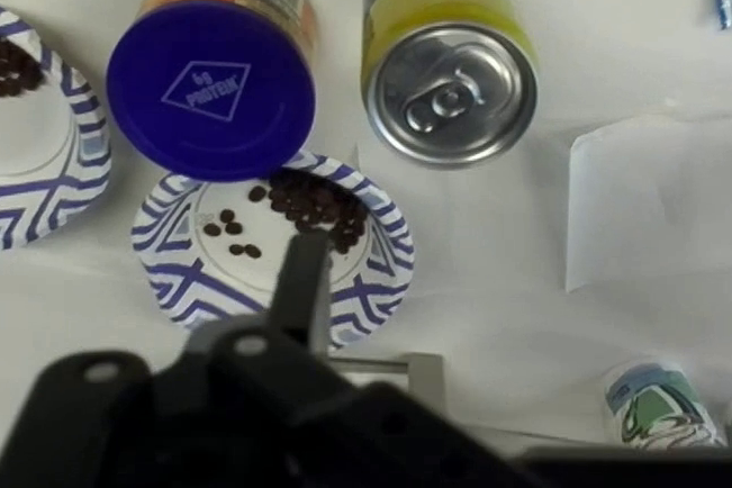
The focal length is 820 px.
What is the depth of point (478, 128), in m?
0.259
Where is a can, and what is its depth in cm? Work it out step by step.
Position in the image: (450, 56)
Opposite edges: (363, 23), (518, 23)
Span in the image = 518 - 363 = 155 px
True span: about 5.0 cm
Distance = focal length * true span / span in the image = 820 * 5.0 / 155 = 26.5 cm
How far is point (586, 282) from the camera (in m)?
0.503
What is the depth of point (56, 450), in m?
0.093
